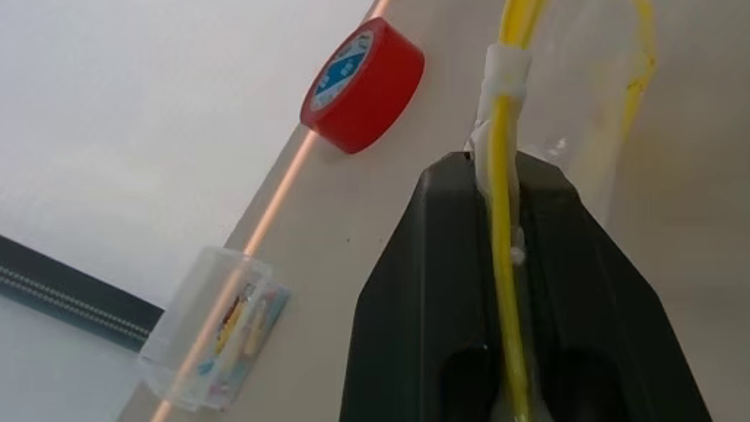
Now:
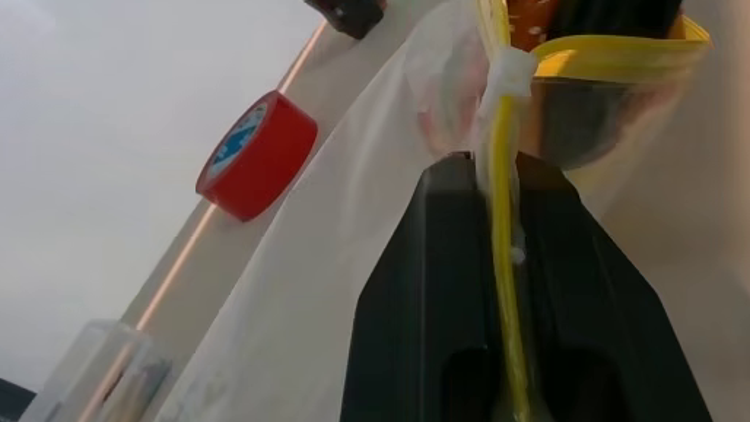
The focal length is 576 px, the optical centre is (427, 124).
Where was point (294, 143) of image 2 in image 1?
[401, 75]
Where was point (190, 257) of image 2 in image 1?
[292, 186]
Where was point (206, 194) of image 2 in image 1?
[309, 126]
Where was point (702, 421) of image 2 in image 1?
on the gripper
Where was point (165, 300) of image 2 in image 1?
[271, 227]
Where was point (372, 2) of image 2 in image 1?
out of view
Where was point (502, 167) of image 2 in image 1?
on the gripper
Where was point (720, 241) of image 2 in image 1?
out of view
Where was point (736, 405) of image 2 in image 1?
out of view
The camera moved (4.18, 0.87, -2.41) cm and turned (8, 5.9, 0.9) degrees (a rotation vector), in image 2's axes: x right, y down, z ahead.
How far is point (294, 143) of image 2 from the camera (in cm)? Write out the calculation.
Same point in image 1: (401, 75)
Lens distortion: small
Without the rotation = (401, 75) rotated by (-8, -5.9, -0.9) degrees = (341, 156)
Parallax in x = 341 − 294 = 47 px
Pixels from centre = 341 − 427 = -86 px
Depth = (focal length × move right − pixels from centre × move ahead) / parallax = (576 × 4.18 − (-86) × (-2.41)) / 47 = (2407.68 − 207.26) / 47 = 2200.42 / 47 = 46.8 cm
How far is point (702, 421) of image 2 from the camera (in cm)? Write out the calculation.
Same point in image 1: it moves with the camera, so can't triangulate
Depth by eye ≈ 5.6 cm
